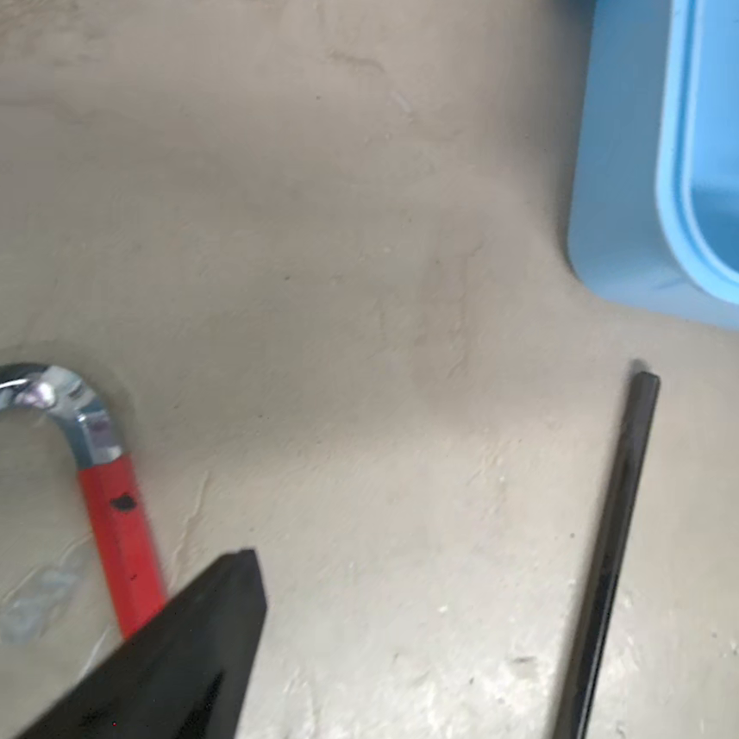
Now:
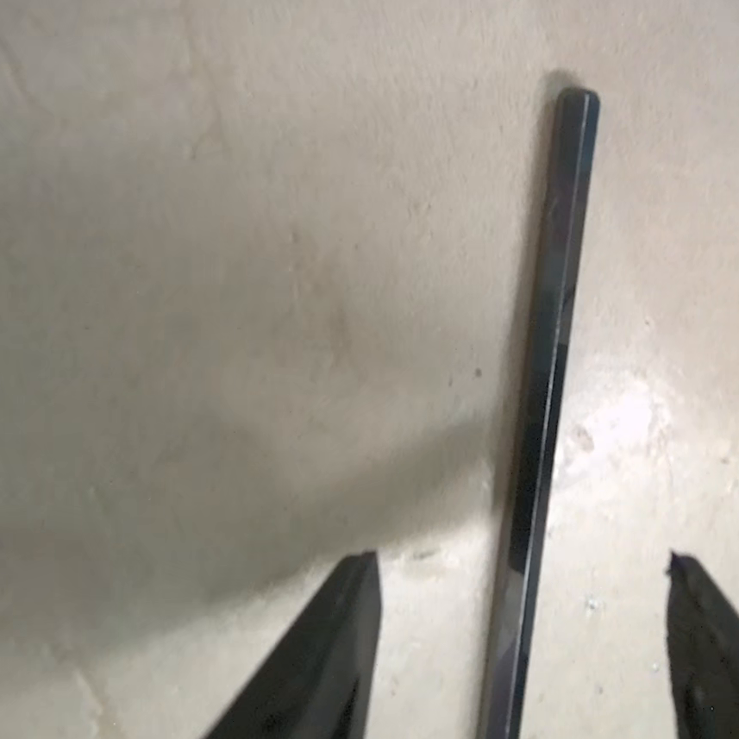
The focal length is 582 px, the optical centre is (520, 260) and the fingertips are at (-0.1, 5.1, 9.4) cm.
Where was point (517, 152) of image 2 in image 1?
[611, 402]
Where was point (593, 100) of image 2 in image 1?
[656, 380]
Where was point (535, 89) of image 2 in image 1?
[624, 368]
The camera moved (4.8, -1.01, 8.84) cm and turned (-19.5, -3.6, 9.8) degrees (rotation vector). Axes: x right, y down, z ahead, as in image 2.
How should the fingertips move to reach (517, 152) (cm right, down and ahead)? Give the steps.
Match in image 1: (611, 402)
Lens distortion: small
Corrected for the turn = (611, 402) rotated by (19.5, 3.6, -9.8) degrees = (653, 182)
Shift in x = 653 - 517 = 136 px
Pixels from centre = 653 - 520 = 133 px
Depth = (focal length × move right - pixels from centre × move ahead) / shift = (582 × 4.8 - 133 × 8.84) / 136 = (2793.6 - 1175.72) / 136 = 1617.88 / 136 = 11.9 cm
Right of the camera = (x - centre x) × depth / focal length = (517 - 520) × 11.9 / 582 = -0.1 cm
Down from the camera = (y - centre y) × depth / focal length = (152 - 260) × 11.9 / 582 = -2.2 cm
From the fingertips = (right, down, depth) - fingertips = (-0.1, -2.2, 11.9) - (-0.1, 5.1, 9.4) = (0.0, -7.3, 2.5) cm
If I closed now, would that point be between the fingertips? no
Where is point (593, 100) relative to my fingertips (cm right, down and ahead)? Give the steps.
Match in image 1: (656, 380)
Lens distortion: small
Corrected for the turn = (656, 380) rotated by (19.5, 3.6, -9.8) degrees = (696, 152)
Shift in x = 696 - 593 = 103 px
Pixels from centre = 696 - 520 = 176 px
Depth = (focal length × move right - pixels from centre × move ahead) / shift = (582 × 4.8 - 176 × 8.84) / 103 = (2793.6 - 1555.84) / 103 = 1237.76 / 103 = 12.0 cm
Right of the camera ≈ 1.5 cm
Down from the camera ≈ -3.1 cm
From the fingertips = (right, down, depth) - fingertips = (1.5, -3.1, 12.0) - (-0.1, 5.1, 9.4) = (1.6, -8.2, 2.6) cm
If I closed now, would that point be between the fingertips? no
